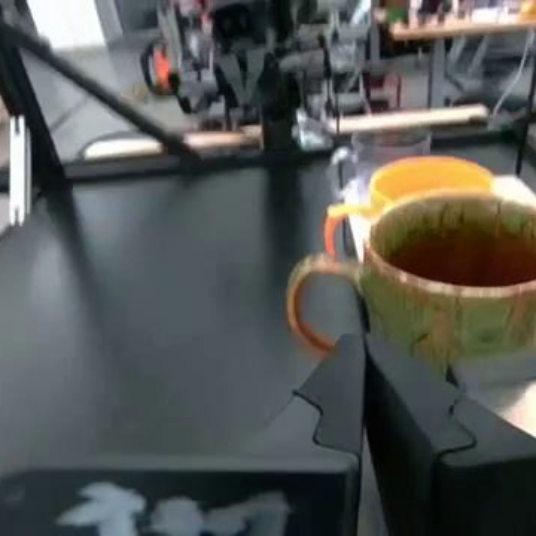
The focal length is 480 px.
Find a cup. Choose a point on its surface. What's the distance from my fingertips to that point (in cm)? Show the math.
Where the fingertips would meet: at (361, 349), depth: about 10.9 cm
Cup: at (411, 176), depth: about 36.0 cm
Ahead = object depth - fingertip depth = 36.0 - 10.9 = 25.1 cm
Right of the fingertips: about 6.2 cm
Down from the fingertips: about -8.7 cm
Distance = sqrt(ahead^2 + right^2 + down^2) = sqrt(25.1^2 + 6.2^2 + (-8.7)^2) = 27.3 cm
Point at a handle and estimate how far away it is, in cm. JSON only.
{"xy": [316, 265], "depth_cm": 25.5}
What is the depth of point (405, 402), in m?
0.071
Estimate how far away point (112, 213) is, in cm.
64.7
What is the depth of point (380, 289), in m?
0.218
